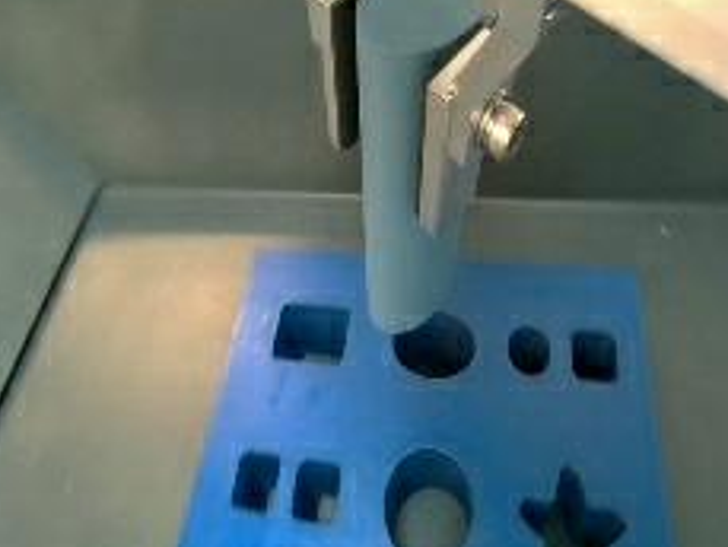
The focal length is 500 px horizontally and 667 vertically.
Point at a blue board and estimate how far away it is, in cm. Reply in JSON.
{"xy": [522, 405], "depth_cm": 25.5}
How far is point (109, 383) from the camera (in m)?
0.353
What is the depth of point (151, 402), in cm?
34.2
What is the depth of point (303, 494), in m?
0.264
